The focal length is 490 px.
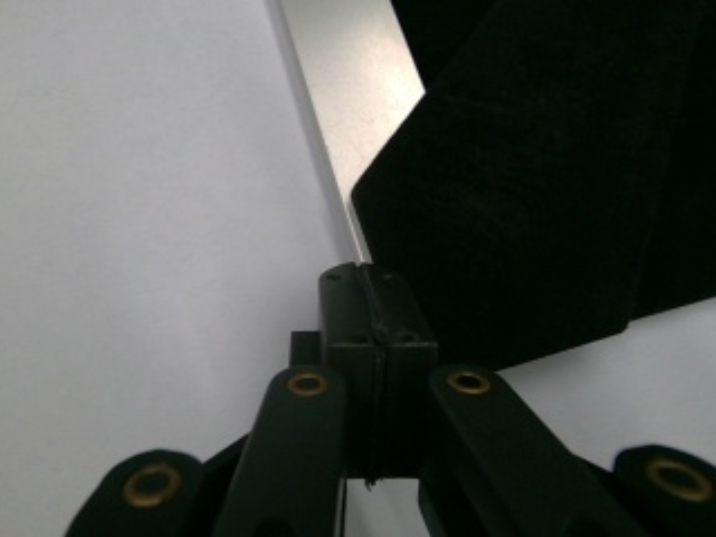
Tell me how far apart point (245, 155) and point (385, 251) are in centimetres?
5.0

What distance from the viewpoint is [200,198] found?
11.7 centimetres

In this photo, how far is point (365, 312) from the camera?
0.281 feet

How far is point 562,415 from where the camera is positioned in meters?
0.095

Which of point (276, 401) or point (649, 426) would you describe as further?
point (649, 426)

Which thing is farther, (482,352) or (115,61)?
(115,61)

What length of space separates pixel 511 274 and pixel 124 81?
107 mm

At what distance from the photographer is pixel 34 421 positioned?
10.0 cm

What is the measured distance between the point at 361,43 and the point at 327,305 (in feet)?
0.274

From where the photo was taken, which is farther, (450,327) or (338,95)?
(338,95)

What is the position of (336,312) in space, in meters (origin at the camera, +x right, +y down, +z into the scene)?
(-0.004, 0.008, 0.084)

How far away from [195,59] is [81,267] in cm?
6.3

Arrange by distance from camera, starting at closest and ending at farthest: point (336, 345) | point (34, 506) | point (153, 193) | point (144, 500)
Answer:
1. point (144, 500)
2. point (336, 345)
3. point (34, 506)
4. point (153, 193)

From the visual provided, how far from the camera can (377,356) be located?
0.076 meters

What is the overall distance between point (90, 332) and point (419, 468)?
0.255 ft

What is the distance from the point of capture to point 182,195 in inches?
4.60

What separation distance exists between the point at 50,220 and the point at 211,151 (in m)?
0.042

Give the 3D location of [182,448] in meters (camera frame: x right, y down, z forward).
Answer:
(-0.038, 0.039, 0.102)

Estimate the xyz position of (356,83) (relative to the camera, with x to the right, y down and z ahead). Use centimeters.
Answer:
(-0.1, -4.9, 13.0)

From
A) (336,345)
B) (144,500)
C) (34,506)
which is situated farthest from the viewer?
(34,506)

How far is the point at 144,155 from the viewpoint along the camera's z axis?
11.8cm

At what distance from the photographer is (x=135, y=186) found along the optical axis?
0.116 m

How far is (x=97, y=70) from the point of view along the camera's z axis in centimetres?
12.3
